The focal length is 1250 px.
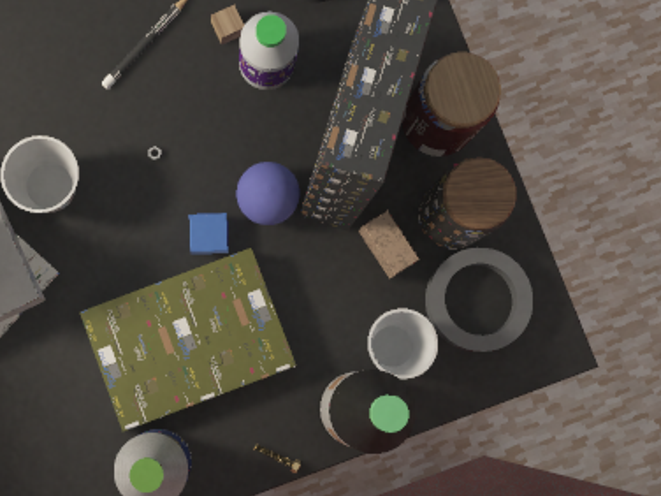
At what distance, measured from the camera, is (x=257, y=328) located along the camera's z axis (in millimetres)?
1304

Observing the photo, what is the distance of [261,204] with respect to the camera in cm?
129.2

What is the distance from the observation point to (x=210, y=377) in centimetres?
129.5

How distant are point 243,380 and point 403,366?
168 millimetres

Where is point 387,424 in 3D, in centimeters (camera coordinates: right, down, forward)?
(4.6, 14.4, 103.8)

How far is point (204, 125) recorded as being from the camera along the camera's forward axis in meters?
1.359

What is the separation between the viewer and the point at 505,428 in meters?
2.276

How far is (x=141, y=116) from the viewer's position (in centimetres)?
135.4

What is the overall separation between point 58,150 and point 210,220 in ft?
0.574

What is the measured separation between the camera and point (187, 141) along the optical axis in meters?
1.355

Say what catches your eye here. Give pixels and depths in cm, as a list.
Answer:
- block [208, 233]: 131.9 cm
- bottle [368, 410]: 107.0 cm

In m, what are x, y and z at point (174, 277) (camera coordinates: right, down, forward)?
(-0.162, 0.031, 1.303)

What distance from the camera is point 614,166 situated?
2347 millimetres

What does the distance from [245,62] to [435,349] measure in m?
0.352
